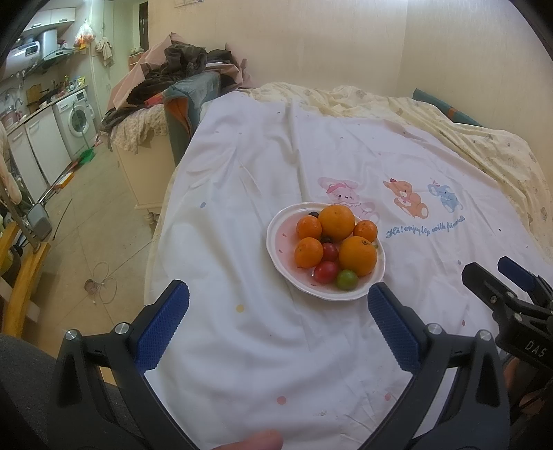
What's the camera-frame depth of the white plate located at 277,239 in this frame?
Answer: Roughly 33.4 cm
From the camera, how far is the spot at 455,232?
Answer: Roughly 36.7 cm
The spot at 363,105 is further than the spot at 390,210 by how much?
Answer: Roughly 58.0 cm
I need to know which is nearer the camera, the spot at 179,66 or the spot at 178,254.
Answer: The spot at 178,254
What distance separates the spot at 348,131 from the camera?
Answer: Roughly 67.8 cm
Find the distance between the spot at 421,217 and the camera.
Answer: Roughly 40.5 cm
